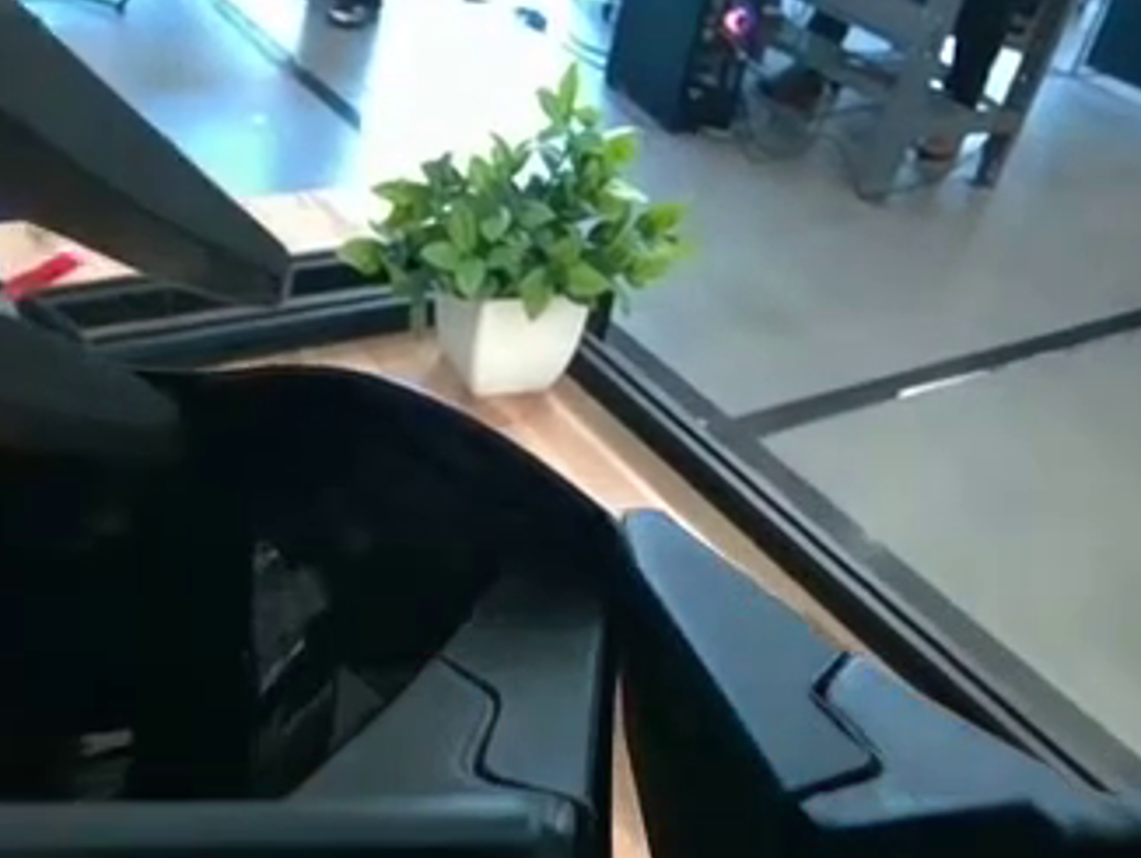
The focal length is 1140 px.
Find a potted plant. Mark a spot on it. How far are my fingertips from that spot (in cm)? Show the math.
Where the fingertips would meet: at (634, 570), depth ≈ 10.9 cm
Potted plant: at (516, 239), depth ≈ 56.2 cm
Ahead = object depth − fingertip depth = 56.2 − 10.9 = 45.3 cm
Right of the fingertips ≈ -1.4 cm
Down from the fingertips ≈ -8.5 cm
Total distance = √(ahead² + right² + down²) = √(45.3² + (-1.4)² + (-8.5)²) = 46.1 cm
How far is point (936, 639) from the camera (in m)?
0.513
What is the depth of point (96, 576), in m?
0.128
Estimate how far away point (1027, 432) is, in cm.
244.5
